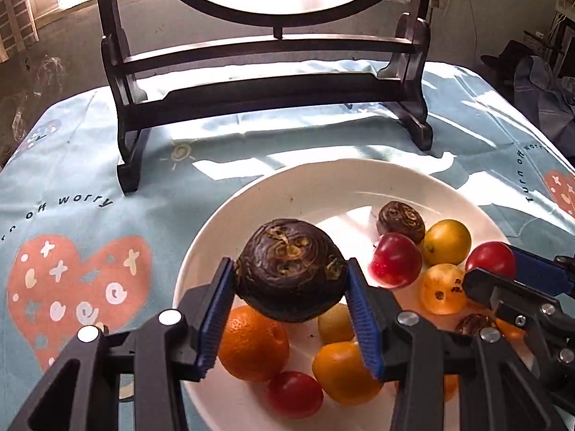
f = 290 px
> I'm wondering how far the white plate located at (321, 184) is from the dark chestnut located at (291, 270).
That's roughly 15.1cm.
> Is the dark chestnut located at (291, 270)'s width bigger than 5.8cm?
no
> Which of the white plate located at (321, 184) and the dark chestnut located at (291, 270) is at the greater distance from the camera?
The more distant is the white plate.
